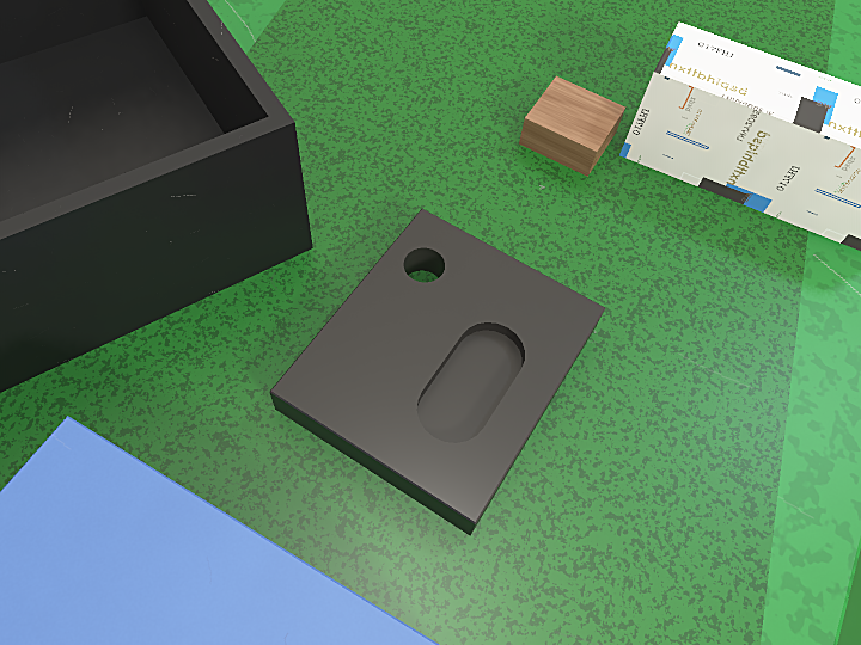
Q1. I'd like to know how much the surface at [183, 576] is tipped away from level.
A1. 0 deg

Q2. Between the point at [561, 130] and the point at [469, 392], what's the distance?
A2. 13 cm

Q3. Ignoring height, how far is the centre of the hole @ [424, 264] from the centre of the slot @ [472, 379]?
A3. 5 cm

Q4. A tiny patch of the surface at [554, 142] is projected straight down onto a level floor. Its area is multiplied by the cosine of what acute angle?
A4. 90 deg

